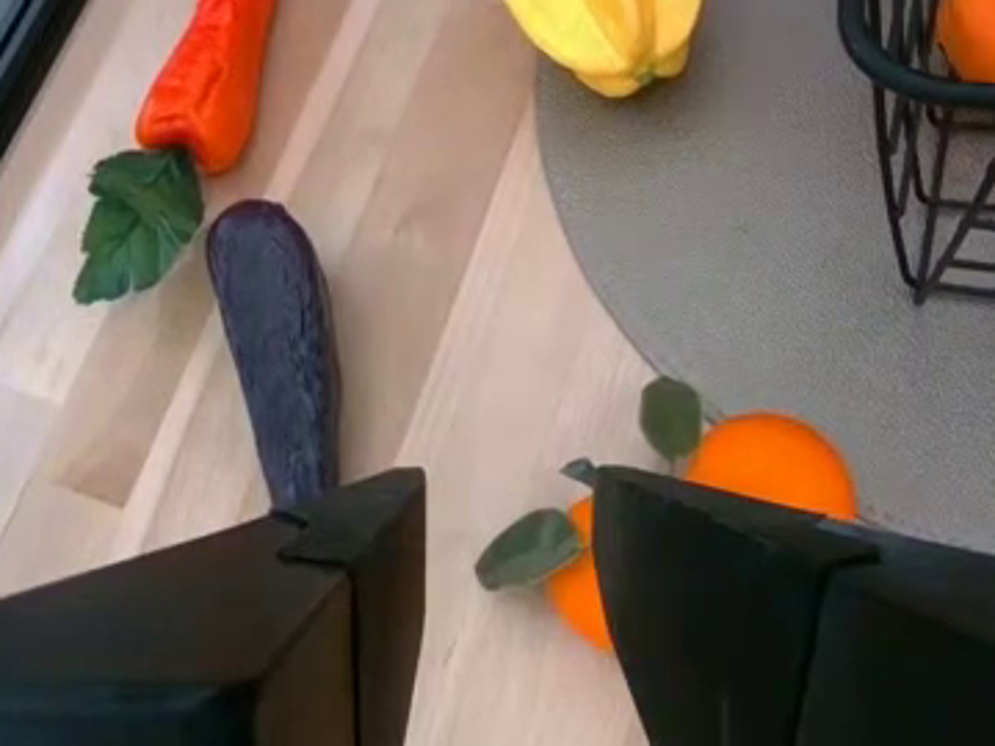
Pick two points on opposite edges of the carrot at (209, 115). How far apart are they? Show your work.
Physical size ~ 4.1 cm
Edge pixels: (153, 84), (248, 137)
Apparent size = sqrt((248 - 153)**2 + (137 - 84)**2) = 109 px
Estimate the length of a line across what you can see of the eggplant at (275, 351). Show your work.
Physical size ~ 3.3 cm
Edge pixels: (236, 362), (332, 337)
Apparent size = sqrt((332 - 236)**2 + (362 - 337)**2) = 99 px
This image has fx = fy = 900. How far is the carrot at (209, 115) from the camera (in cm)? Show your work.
Depth = focal length * physical size / apparent size = 900 * 4.1 / 109 = 33.9 cm
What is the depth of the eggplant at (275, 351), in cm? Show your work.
Depth = focal length * physical size / apparent size = 900 * 3.3 / 99 = 30.0 cm
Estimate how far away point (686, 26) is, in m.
0.29
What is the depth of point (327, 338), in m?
0.30
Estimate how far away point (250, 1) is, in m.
0.38
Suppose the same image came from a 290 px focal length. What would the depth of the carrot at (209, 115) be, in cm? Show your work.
Depth = focal length * physical size / apparent size = 290 * 4.1 / 109 = 10.9 cm
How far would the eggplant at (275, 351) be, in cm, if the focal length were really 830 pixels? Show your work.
Depth = focal length * physical size / apparent size = 830 * 3.3 / 99 = 27.7 cm
